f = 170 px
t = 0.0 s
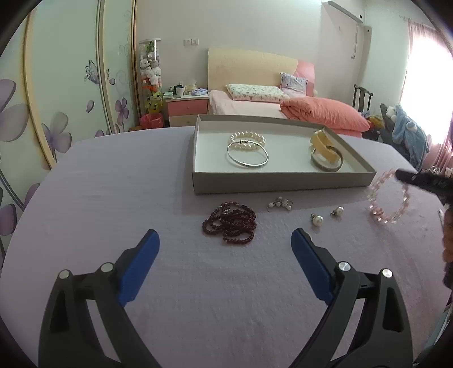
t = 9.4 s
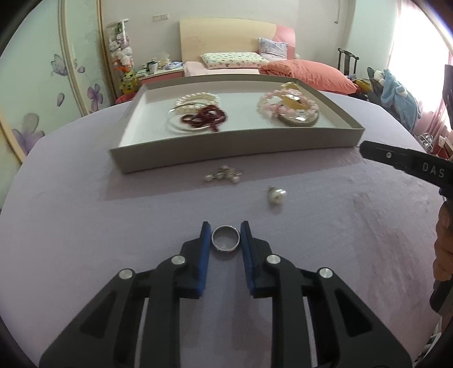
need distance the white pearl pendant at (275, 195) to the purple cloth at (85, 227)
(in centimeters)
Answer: 17.8cm.
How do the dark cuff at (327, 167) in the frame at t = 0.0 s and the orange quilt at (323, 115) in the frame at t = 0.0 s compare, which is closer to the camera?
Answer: The dark cuff.
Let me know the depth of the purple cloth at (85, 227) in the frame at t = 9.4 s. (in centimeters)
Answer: 12.1cm.
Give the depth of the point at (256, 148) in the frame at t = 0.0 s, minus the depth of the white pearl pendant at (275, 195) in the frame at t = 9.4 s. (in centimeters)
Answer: 17.2cm.
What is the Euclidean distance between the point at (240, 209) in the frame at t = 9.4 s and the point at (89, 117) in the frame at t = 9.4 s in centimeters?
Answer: 36.0cm.
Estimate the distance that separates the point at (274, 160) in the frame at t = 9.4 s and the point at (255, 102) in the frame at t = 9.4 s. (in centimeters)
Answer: 14.6cm.
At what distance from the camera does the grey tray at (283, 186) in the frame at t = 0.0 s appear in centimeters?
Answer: 22.3cm.
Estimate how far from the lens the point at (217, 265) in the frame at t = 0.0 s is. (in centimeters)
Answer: 15.1cm.
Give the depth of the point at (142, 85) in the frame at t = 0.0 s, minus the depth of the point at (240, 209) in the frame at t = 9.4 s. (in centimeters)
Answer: 142.2cm.
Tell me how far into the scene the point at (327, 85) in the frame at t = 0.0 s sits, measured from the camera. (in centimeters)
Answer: 203.9cm.
